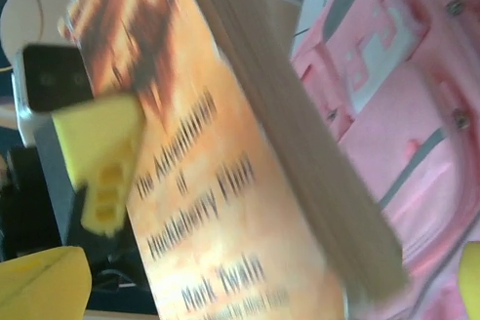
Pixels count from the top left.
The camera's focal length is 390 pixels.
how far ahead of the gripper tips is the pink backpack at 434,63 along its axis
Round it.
22 cm.
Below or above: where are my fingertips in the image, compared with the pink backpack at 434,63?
Below.
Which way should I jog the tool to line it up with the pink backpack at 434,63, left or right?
Right.
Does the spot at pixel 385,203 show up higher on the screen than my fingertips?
Yes.
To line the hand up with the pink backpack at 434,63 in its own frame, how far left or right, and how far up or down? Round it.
13 cm right / 2 cm down.
